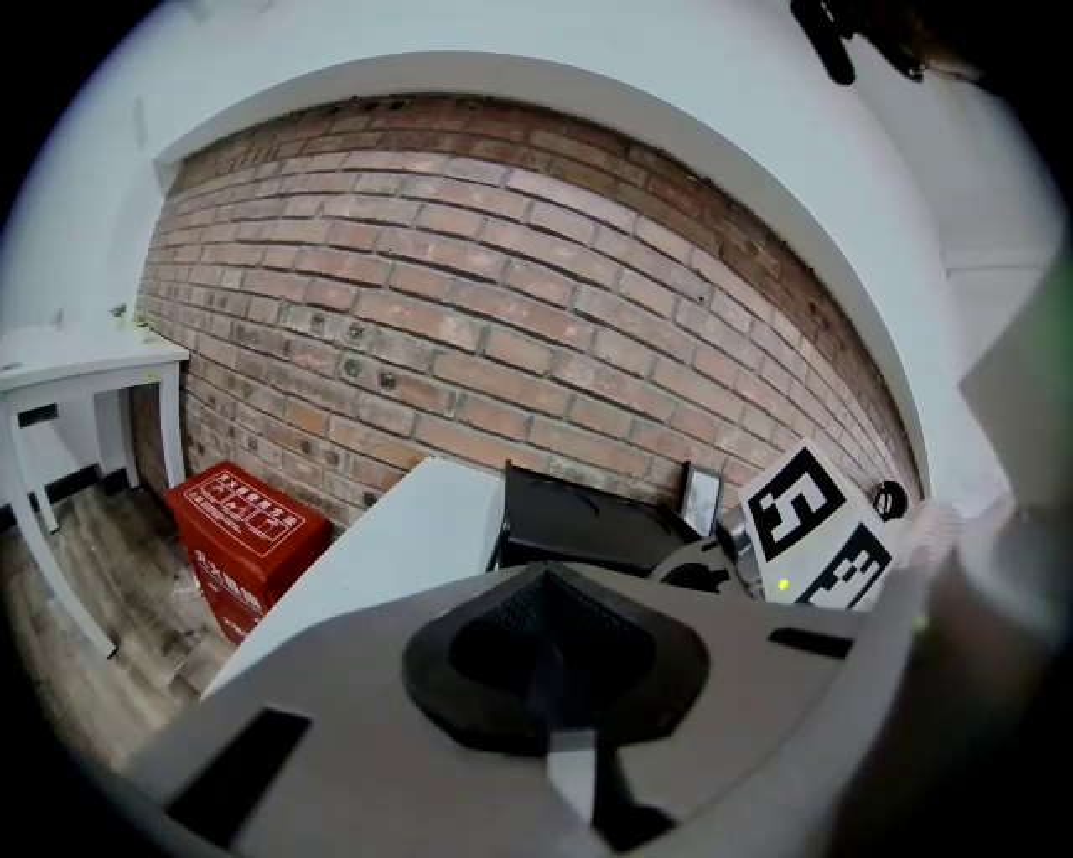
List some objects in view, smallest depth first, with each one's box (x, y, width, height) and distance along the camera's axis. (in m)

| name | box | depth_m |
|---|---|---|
| white side table | [203, 457, 302, 240] | 0.268 |
| small framed picture | [681, 463, 42, 75] | 0.446 |

